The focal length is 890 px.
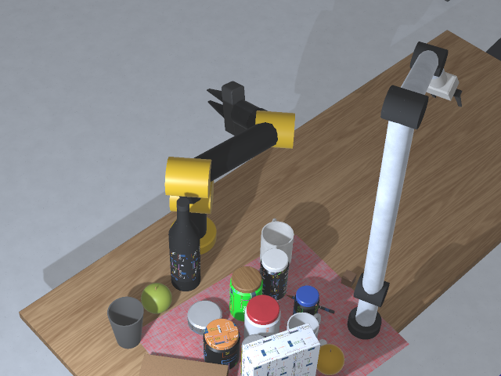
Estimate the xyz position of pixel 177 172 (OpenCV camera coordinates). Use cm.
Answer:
(-17.3, -3.6, 210.1)

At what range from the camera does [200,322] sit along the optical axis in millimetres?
2170

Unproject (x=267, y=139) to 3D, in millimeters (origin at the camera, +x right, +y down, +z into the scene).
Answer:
(43, -126, 2287)

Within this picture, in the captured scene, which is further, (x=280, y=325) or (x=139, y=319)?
(x=280, y=325)

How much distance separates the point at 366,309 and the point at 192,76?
1971mm

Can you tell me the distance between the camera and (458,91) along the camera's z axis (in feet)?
7.100

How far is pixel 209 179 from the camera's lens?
2.130 meters

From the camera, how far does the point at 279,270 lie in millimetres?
2171

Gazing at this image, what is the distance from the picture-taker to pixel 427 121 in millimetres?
2734

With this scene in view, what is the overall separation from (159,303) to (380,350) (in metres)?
0.551

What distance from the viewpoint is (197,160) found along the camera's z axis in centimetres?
212.7

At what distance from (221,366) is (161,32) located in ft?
7.542

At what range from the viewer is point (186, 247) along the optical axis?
7.030ft

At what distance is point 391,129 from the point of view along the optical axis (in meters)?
1.620

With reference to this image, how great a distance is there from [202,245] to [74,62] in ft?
6.012

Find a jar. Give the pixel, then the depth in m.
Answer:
(243,290), 2.120 m

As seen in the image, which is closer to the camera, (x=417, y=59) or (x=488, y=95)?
(x=417, y=59)

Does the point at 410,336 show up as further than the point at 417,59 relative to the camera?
Yes
